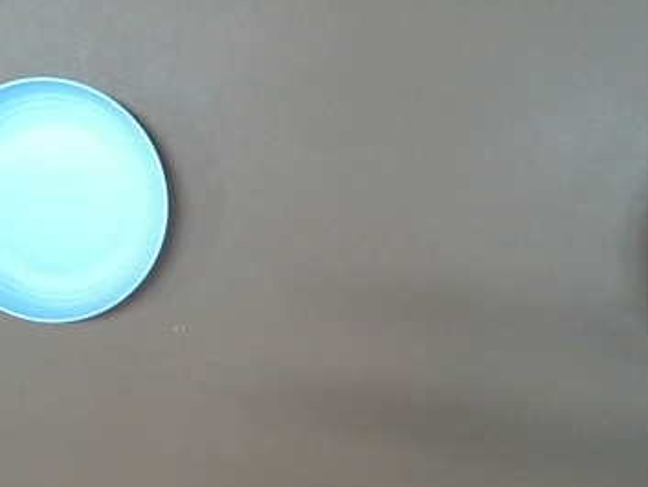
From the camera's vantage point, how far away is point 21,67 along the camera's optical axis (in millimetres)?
578

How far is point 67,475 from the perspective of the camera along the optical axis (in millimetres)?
615

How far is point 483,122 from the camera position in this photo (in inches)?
24.23

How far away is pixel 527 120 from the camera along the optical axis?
61.8cm

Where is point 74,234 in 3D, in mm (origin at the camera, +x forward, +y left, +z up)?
(587, 212, 8)

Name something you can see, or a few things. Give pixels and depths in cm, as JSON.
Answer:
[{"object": "blue plate", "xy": [48, 197], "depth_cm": 58.3}]

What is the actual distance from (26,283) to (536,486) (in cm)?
48.9

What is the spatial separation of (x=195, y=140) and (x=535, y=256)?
30.4 centimetres

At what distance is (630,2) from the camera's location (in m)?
0.616

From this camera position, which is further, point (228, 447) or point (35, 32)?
point (228, 447)

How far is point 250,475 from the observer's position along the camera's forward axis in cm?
62.9

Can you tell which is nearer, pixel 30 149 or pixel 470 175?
pixel 30 149

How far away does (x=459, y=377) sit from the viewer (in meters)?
0.636

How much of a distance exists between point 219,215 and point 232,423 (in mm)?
185

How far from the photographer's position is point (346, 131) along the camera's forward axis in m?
0.606

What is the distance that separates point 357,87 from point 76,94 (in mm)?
228

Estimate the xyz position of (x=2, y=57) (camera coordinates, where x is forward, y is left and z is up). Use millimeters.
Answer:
(576, 265, 153)
